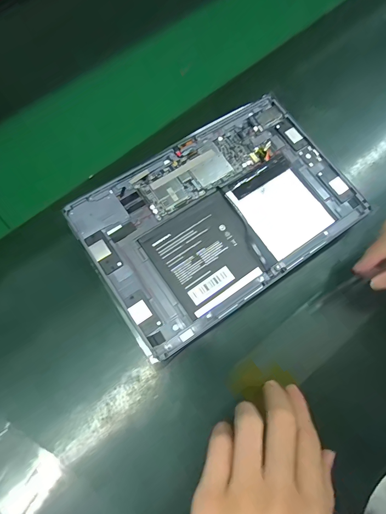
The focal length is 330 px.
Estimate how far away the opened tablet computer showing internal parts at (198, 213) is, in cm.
32.0
